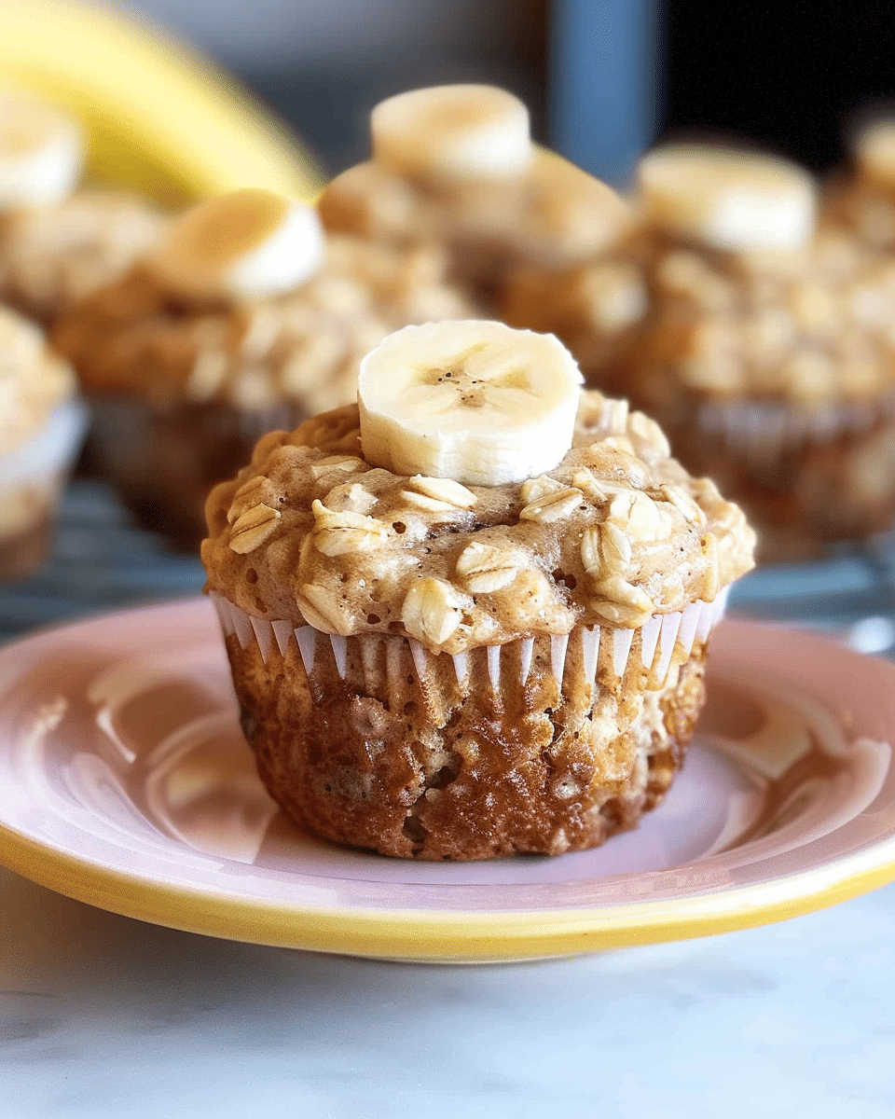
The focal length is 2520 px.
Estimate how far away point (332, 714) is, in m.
0.335
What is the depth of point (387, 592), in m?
0.319
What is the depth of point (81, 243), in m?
0.577
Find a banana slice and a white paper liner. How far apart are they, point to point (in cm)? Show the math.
Banana slice: at (468, 403), depth ~ 33.4 cm
White paper liner: at (425, 664), depth ~ 32.6 cm
Difference in the image plane ~ 3.5 cm
Depth difference = 33.4 - 32.6 = 0.8 cm
Total distance = sqrt(difference in the image plane**2 + depth difference**2) = sqrt(3.5**2 + 0.8**2) = 3.6 cm
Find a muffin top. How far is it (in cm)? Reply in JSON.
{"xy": [470, 538], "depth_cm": 32.3}
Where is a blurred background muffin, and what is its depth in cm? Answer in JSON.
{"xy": [234, 341], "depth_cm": 50.2}
